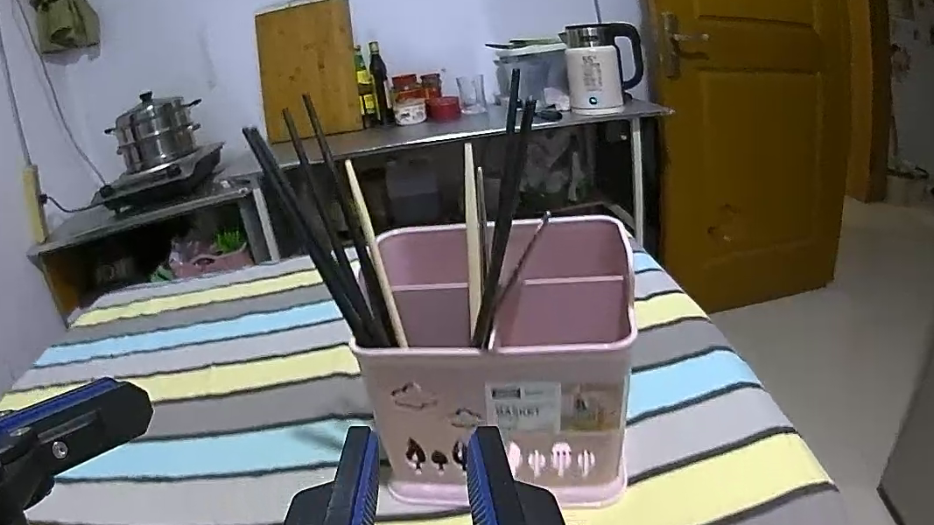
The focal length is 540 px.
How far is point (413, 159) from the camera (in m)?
1.622
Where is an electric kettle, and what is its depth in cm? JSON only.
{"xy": [599, 87], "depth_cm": 122.0}
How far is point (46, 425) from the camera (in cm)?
13.2
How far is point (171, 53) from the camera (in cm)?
152.7
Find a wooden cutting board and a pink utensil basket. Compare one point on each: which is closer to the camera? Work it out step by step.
Wooden cutting board: at (302, 43), depth: about 151.2 cm
Pink utensil basket: at (551, 379), depth: about 25.4 cm
Compare the depths: 25.4 < 151.2
Closer to the camera: pink utensil basket
